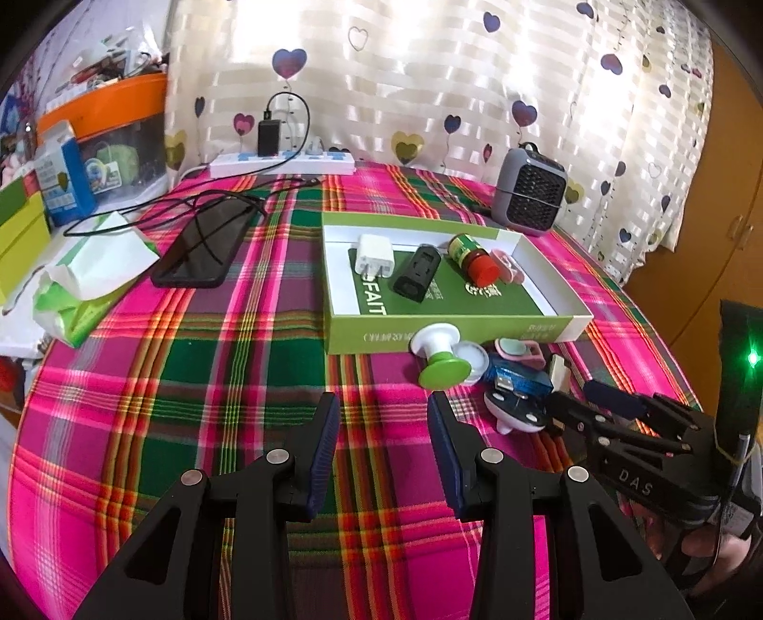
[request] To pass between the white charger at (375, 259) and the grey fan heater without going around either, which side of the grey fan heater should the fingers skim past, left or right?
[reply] left
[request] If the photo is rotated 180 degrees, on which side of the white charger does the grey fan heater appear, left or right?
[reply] left
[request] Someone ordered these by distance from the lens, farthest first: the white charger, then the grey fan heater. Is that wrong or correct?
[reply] wrong
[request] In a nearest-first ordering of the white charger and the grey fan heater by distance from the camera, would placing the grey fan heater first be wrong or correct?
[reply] wrong
